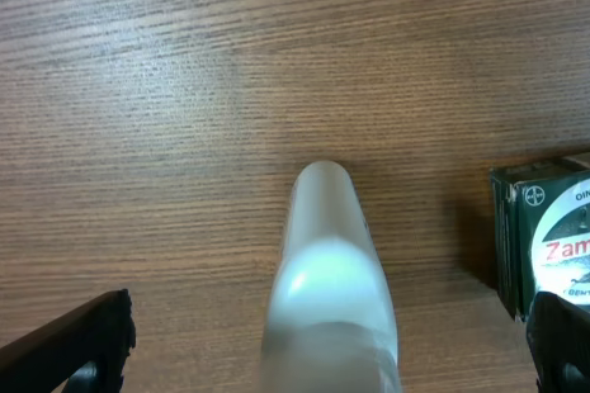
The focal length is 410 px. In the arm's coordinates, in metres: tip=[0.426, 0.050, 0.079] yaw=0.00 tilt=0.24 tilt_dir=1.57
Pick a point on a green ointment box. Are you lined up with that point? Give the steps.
Green ointment box: at (581, 203)
Spot straight below the gripper: (330, 311)
Gap right in the image ≈ 0.097 m
Gap up in the image ≈ 0.005 m
Image right, in the arm's axes = (cos(yaw), sin(yaw)) = (cos(0.00), sin(0.00)) = (1.000, 0.000)
Image up, in the arm's axes = (-sin(yaw), cos(yaw)) = (0.000, 1.000)
Move = gap right × image right + gap up × image up = 0.097 × (1.000, 0.000) + 0.005 × (0.000, 1.000) = (0.097, 0.005) m
New position = tip + move = (0.426, 0.050) + (0.097, 0.005) = (0.523, 0.055) m
Distance to move = √(0.097² + 0.005²) = 0.097 m
Lined up (within 0.02 m)? 0.097 ≥ 0.02, so no
